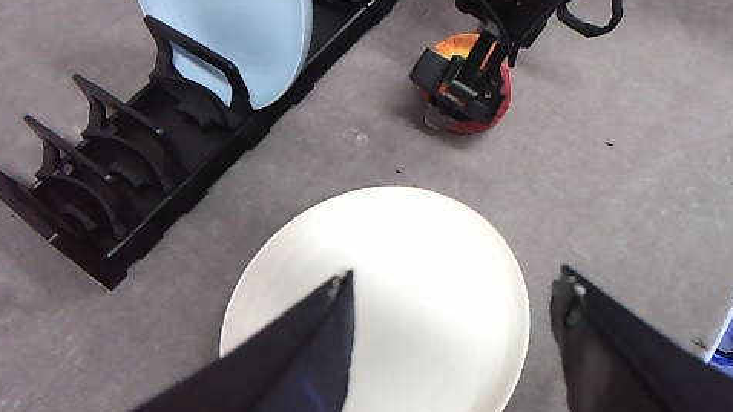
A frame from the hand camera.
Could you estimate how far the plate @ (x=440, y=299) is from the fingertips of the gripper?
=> 36.1 centimeters.
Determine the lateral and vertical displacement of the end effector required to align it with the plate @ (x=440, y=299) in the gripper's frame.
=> 1.0 centimeters left and 19.5 centimeters down.
